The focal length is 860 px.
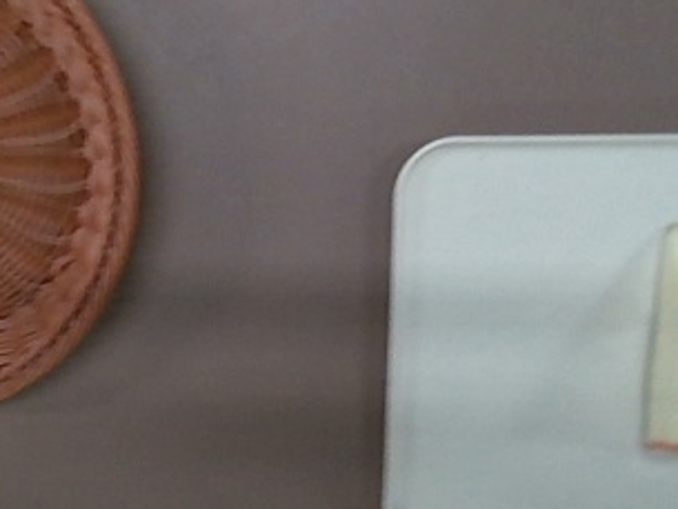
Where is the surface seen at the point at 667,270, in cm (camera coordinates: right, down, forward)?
(19.3, 1.1, 54.2)

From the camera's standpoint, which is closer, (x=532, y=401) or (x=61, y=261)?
(x=61, y=261)

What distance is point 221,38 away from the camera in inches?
19.77

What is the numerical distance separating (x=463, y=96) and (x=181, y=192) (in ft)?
0.57

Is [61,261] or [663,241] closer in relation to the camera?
[61,261]

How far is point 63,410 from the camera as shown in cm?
53.4

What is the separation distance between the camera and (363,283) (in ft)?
1.75

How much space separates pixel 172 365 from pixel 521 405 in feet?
0.72

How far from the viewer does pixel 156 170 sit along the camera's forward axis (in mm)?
512

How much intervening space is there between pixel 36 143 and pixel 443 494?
1.100 ft

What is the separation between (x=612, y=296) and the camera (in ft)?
1.79

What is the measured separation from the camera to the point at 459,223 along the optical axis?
1.737 ft

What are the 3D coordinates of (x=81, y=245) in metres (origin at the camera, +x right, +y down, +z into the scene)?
(-0.149, -0.005, 0.488)

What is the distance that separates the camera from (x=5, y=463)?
1.764 feet

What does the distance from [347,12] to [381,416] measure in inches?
9.63

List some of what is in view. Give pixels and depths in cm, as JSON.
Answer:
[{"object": "tray", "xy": [510, 452], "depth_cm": 55.8}]

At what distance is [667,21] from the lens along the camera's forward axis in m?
0.52
